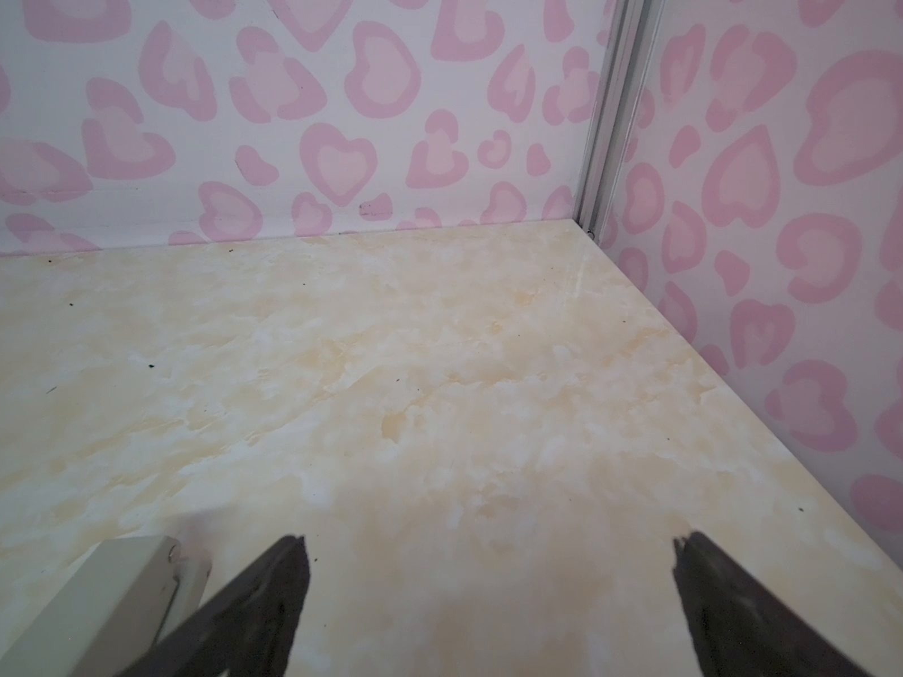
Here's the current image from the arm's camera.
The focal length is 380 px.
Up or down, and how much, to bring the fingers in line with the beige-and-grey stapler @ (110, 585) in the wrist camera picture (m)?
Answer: 0.048 down
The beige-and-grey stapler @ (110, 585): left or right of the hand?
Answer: left
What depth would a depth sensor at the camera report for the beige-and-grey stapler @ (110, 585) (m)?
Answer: 0.136
